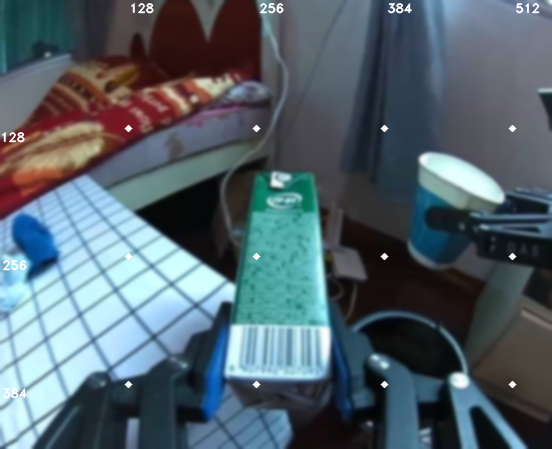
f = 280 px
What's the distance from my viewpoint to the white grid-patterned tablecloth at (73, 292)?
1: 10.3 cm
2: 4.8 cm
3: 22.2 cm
3
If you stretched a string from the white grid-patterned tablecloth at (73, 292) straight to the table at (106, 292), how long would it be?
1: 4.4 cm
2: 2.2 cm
1
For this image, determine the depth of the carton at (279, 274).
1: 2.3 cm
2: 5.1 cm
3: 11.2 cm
3
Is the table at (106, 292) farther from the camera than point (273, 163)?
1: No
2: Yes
1
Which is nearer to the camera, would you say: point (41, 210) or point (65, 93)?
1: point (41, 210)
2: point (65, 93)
1
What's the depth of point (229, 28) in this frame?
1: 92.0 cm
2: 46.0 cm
1
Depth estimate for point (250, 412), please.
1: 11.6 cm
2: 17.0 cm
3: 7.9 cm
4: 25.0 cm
4
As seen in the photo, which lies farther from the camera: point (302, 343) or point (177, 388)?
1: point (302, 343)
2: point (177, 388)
1
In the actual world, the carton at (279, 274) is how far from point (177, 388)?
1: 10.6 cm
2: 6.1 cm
2
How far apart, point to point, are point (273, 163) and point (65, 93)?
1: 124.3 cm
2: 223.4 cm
1
